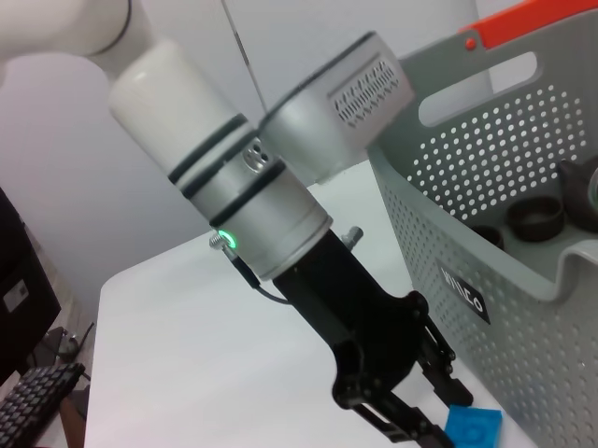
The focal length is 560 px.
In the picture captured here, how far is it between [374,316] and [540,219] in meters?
0.252

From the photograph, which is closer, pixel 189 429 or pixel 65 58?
pixel 189 429

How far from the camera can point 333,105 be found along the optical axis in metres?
0.291

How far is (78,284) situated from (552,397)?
0.773 metres

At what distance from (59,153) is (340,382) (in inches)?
24.09

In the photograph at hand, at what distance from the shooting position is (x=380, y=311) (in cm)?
31.9

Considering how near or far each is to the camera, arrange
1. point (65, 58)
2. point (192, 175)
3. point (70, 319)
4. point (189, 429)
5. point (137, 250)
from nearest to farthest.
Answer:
point (192, 175)
point (189, 429)
point (65, 58)
point (137, 250)
point (70, 319)

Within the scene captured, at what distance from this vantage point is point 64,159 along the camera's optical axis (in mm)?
784

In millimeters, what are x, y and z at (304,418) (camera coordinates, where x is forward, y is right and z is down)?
(417, -1, 142)

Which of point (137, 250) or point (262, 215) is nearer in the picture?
point (262, 215)

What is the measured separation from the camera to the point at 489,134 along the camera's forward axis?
480mm

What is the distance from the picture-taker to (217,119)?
0.300m

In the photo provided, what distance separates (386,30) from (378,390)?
591 mm

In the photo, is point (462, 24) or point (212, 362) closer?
point (212, 362)

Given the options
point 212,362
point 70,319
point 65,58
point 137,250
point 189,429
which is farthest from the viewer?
point 70,319

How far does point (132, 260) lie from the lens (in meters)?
0.879

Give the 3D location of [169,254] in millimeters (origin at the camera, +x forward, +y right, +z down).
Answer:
(725, -173, 36)

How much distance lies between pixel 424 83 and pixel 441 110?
409 mm

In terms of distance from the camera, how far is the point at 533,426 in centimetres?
32.1

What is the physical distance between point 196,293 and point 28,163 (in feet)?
1.128

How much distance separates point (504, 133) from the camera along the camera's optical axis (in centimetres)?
48.5

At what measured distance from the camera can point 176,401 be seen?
1.588 feet

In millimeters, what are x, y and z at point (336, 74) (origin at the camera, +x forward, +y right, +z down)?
(294, 16, -79)
